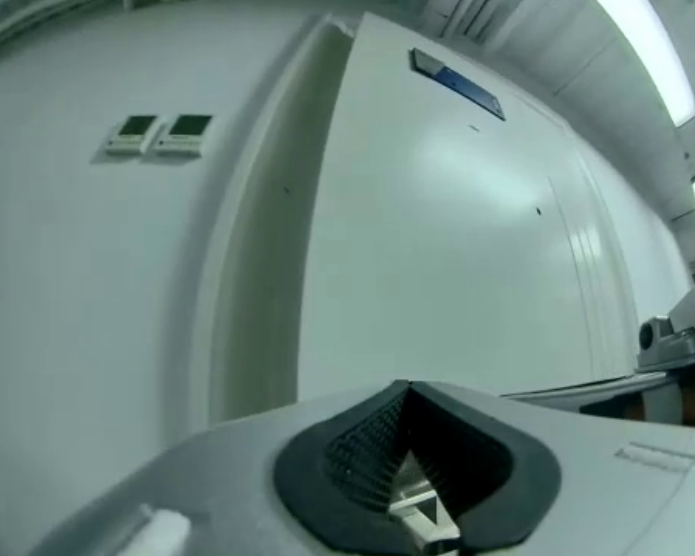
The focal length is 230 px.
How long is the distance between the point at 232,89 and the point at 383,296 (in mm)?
446

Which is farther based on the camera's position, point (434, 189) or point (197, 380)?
point (434, 189)

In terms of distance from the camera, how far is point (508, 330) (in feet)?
0.86

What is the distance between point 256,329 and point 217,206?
160mm

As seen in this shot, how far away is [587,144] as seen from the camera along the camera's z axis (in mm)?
699

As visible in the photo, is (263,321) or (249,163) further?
(249,163)

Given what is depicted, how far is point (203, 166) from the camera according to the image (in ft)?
0.98

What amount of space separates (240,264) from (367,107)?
0.27m

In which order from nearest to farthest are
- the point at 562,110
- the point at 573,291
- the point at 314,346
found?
the point at 314,346
the point at 573,291
the point at 562,110

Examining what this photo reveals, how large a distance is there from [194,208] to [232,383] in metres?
0.21

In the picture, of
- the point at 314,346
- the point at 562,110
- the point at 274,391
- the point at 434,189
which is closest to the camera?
the point at 314,346

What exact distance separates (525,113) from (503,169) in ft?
1.40

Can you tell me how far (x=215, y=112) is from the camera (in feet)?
1.06

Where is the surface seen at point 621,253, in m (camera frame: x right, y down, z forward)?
(0.967, -0.084, 0.480)

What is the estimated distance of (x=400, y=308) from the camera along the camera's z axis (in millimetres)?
229

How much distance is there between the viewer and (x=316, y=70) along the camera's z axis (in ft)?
1.25

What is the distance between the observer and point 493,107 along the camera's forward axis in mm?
423

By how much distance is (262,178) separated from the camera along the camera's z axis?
0.985 ft

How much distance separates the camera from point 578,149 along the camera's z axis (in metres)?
0.59

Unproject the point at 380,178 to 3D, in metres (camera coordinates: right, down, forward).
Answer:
(0.036, -0.119, 0.265)

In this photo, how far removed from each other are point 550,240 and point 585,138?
1.18m

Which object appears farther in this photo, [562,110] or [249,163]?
[562,110]

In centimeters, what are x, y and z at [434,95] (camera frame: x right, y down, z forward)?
(15.1, -35.7, 35.8)
